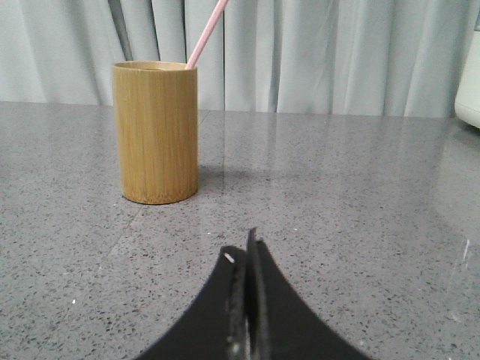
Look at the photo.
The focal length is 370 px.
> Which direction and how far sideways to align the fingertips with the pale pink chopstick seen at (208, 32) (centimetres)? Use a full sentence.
Measured left/right from the fingertips, the pale pink chopstick seen at (208, 32) sits 3.2 cm left.
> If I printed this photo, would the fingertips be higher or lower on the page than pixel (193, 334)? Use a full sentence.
In the photo, the fingertips appear higher than pixel (193, 334).
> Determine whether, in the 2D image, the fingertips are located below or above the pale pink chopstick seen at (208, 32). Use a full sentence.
In the 2D image, the fingertips are below the pale pink chopstick seen at (208, 32).
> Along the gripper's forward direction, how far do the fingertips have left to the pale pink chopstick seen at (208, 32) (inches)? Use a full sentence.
The pale pink chopstick seen at (208, 32) lies ahead of the gripper tips, along the gripper axis, by 10.4 in.
